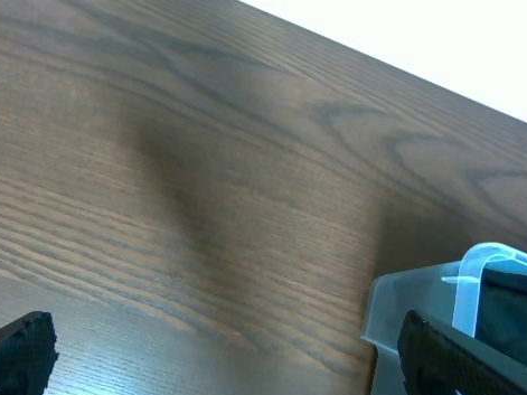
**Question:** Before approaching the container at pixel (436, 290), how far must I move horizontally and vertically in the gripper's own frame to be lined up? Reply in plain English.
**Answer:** The gripper should go 161mm right and 104mm down.

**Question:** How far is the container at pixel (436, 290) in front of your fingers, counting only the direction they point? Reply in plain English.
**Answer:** I'd say 141mm.

